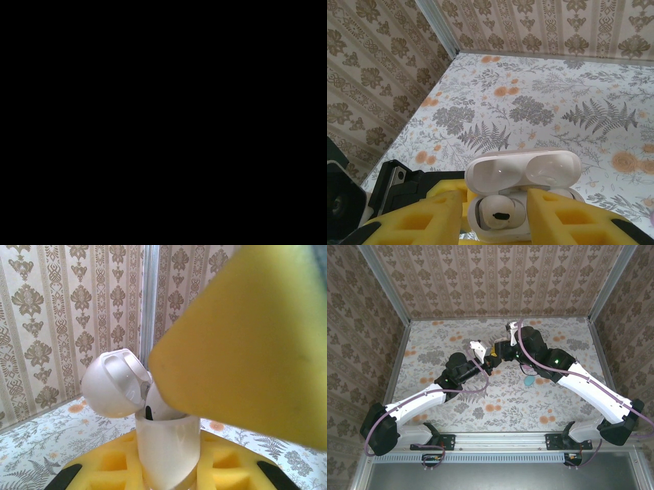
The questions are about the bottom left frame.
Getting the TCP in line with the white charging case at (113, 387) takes 2 centimetres to the left and 4 centimetres up.
